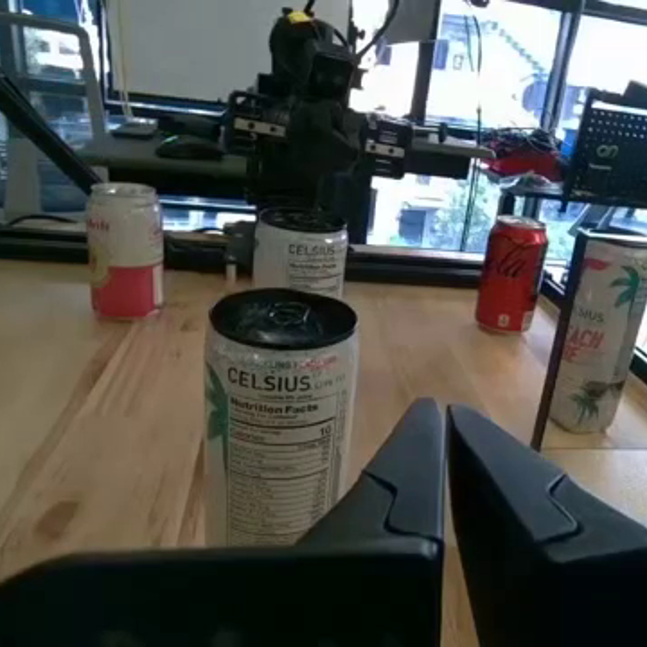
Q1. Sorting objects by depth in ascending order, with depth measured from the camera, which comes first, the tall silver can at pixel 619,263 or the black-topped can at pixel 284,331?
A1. the black-topped can

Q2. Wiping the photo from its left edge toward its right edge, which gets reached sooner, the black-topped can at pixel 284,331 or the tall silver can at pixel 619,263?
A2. the black-topped can

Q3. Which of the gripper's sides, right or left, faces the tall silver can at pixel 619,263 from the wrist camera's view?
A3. right

